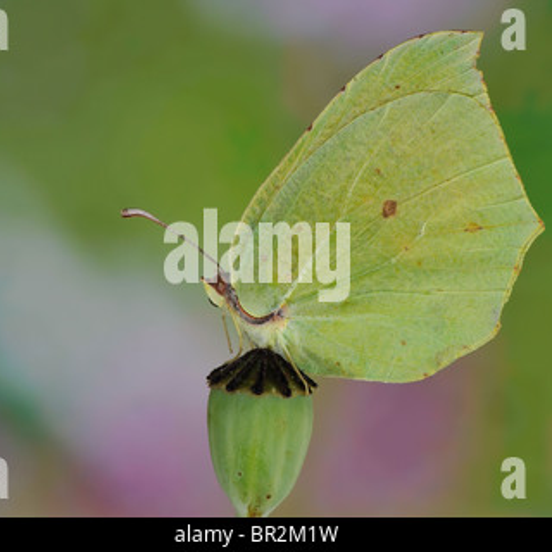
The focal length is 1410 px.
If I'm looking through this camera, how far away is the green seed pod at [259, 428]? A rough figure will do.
Its depth is about 12 centimeters.

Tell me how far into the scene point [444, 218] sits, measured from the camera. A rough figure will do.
Estimated at 13 centimeters.

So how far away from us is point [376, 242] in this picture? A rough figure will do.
13 centimeters or so.

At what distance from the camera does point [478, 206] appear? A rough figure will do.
Maybe 13 centimeters.

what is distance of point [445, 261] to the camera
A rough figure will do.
Somewhere near 13 centimeters.

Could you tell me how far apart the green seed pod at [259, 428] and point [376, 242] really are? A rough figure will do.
~2 centimeters

